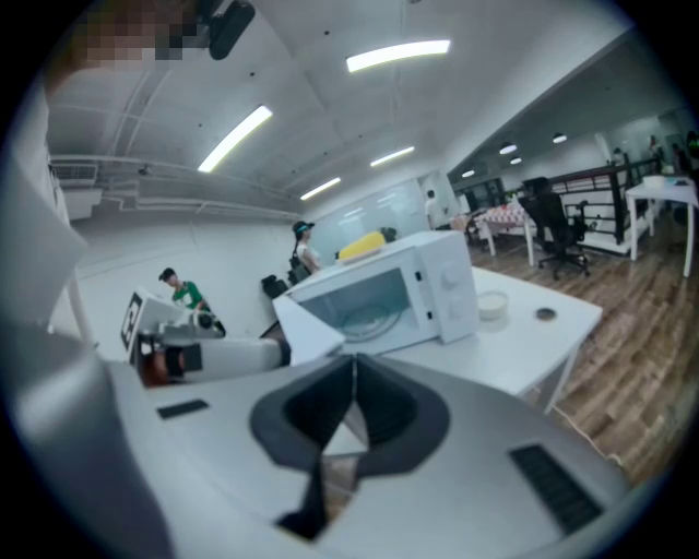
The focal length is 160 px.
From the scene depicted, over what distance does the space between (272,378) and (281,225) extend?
5.550 meters

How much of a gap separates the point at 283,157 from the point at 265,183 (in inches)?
39.90

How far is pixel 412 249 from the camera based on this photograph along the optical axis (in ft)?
1.091

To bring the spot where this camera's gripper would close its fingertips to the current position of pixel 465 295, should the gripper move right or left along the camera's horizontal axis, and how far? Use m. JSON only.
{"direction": "right", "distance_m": 0.242}

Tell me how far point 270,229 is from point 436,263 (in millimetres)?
4919

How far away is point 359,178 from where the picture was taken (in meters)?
4.784

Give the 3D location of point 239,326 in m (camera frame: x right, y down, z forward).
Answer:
(-2.142, 0.988, 2.644)

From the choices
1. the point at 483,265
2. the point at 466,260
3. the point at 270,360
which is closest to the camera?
the point at 270,360

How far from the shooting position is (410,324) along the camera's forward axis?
0.423m

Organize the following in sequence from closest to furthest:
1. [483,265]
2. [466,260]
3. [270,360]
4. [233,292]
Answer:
[270,360]
[466,260]
[483,265]
[233,292]

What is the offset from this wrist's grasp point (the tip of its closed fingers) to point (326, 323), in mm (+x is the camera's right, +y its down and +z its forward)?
(-95, 127, 472)

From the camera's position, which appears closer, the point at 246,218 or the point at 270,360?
the point at 270,360

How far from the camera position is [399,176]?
457.5 centimetres

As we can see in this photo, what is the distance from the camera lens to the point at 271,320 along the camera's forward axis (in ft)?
11.208

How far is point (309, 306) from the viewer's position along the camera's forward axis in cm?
50.9

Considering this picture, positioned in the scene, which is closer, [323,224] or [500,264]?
[500,264]

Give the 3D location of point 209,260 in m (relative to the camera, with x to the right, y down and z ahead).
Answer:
(-2.666, -0.257, 2.447)

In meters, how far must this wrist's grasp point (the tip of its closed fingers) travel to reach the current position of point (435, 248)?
0.274

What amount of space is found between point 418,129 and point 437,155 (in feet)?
3.297

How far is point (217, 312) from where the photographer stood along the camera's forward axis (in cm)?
233.6

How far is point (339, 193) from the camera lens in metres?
4.963

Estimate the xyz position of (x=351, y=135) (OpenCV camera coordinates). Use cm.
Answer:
(-7.6, -354.5, 347.7)

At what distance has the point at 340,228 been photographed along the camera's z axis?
199.42 inches

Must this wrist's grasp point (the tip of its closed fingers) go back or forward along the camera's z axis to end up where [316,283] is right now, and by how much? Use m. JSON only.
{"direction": "forward", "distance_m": 0.286}

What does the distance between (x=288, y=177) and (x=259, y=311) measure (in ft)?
12.792

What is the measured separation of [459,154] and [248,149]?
4.908m

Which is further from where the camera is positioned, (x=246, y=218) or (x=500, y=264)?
(x=246, y=218)
